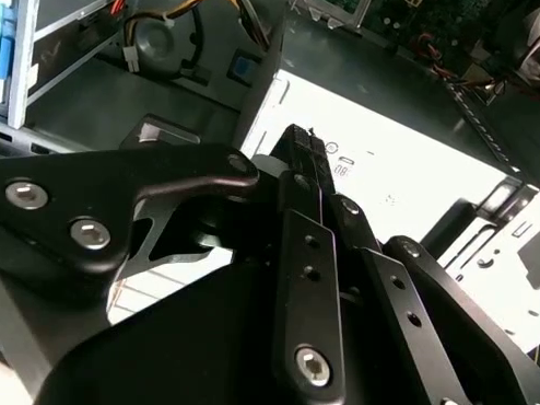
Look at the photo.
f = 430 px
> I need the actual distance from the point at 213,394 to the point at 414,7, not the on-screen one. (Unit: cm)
It comes to 30.8 cm.
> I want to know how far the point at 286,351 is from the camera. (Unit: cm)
Its depth is about 6.4 cm.
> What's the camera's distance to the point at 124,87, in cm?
32.9 cm.
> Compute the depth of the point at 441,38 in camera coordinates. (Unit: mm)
Somewhere near 309 mm.
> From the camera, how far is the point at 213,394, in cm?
Around 6.3 cm.
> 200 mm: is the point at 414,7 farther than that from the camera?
Yes.
